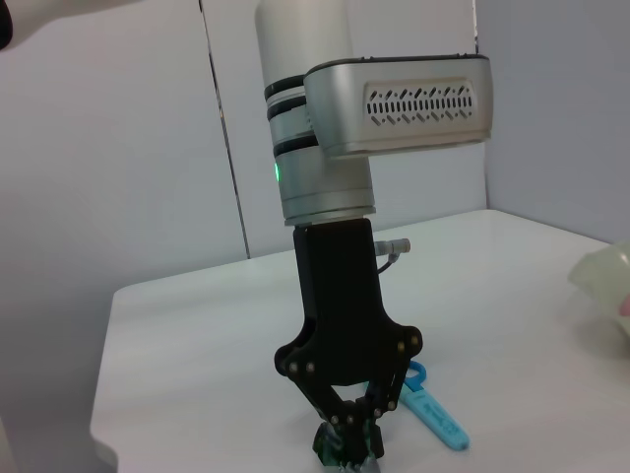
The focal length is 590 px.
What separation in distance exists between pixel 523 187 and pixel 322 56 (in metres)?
0.638

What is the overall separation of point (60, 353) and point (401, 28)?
69.4cm

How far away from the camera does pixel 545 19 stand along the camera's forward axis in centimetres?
76.5

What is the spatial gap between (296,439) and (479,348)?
19.1 centimetres

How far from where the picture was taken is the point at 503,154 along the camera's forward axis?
0.923 m

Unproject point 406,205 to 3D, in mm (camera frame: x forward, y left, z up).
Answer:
(967, -137, 53)

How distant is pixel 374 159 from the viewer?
93.2 cm

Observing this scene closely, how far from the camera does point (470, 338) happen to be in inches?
21.51

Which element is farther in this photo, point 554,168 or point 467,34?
point 467,34

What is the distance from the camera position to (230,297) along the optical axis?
29.45 inches

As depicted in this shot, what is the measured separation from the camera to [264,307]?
0.697 m

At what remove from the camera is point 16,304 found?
0.844 meters

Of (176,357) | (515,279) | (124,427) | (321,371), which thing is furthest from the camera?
(515,279)

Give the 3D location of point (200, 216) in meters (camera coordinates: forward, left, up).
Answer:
(0.887, 0.180, 0.032)

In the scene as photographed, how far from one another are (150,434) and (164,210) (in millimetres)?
461

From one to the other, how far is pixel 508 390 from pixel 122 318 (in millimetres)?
472

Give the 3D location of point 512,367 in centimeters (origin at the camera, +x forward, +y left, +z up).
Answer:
(48.6, -15.5, -10.5)

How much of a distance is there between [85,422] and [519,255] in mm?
676

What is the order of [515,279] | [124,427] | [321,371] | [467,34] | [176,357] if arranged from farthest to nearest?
[467,34] → [515,279] → [176,357] → [124,427] → [321,371]

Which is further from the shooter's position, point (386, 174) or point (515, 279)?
point (386, 174)

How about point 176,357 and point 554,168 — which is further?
point 554,168

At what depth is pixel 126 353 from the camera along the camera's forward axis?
0.620 metres

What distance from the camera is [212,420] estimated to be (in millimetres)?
469
